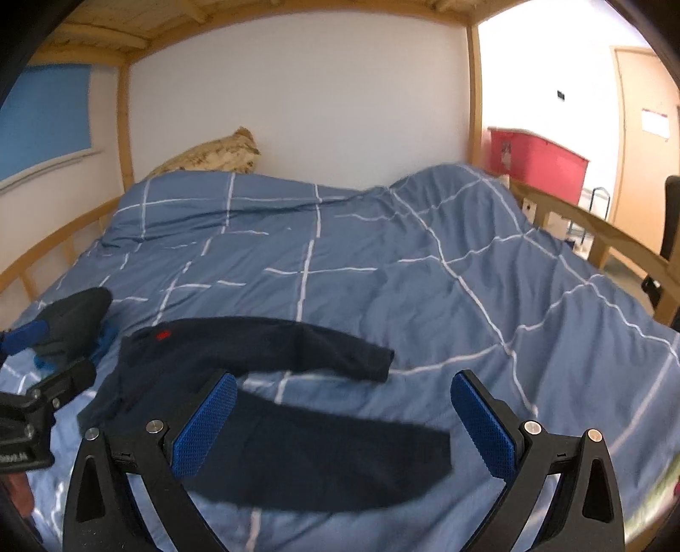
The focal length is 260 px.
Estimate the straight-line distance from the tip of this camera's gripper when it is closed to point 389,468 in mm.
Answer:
154

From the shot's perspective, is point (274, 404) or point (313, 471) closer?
point (313, 471)

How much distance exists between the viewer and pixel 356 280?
0.555 m

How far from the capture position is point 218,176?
804mm

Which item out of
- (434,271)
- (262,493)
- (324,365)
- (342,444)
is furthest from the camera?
(434,271)

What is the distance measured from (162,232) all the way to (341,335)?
791mm

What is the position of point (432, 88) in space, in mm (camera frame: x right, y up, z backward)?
(430, 997, -935)

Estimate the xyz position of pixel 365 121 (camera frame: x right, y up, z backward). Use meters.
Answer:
(0.101, 0.795, -1.029)

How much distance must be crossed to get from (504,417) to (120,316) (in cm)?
67.5

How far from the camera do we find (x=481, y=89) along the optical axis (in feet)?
2.858

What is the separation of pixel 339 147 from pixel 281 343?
104.9 centimetres

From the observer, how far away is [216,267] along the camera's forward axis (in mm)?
553

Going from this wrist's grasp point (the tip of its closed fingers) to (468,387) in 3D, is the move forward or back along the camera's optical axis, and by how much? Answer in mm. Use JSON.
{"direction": "back", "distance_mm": 37}

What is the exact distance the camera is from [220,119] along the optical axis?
97.0cm

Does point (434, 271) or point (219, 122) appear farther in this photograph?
point (219, 122)

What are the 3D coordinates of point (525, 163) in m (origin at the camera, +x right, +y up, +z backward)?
(0.778, 0.554, -0.821)

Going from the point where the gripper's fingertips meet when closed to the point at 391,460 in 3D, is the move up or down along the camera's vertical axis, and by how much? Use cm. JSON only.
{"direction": "down", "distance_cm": 12.6}

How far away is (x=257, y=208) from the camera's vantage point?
0.863 meters

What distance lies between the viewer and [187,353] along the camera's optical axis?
1.158ft

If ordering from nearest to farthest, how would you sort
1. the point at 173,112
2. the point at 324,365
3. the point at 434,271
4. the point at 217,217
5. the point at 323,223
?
the point at 324,365, the point at 434,271, the point at 323,223, the point at 217,217, the point at 173,112

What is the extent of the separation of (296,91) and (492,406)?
1.330m

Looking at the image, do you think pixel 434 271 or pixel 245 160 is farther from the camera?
pixel 245 160

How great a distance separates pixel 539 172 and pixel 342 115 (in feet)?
3.026

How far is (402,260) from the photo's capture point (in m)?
0.589

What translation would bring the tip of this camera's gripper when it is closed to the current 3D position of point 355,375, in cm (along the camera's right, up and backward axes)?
(1.4, -6.5, -17.9)

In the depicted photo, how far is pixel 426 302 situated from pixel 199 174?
862 millimetres

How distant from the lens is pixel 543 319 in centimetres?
38.3
